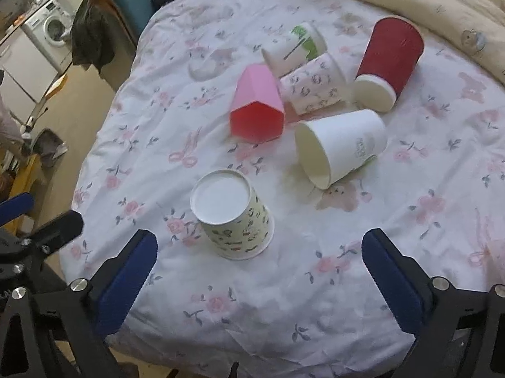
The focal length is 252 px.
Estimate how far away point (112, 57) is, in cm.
81.6
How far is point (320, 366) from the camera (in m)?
0.166
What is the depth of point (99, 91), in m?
1.445
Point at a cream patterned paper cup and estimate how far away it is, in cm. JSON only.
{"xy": [235, 215], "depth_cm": 19.0}
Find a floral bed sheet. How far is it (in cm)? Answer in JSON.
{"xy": [452, 198], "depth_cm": 20.6}
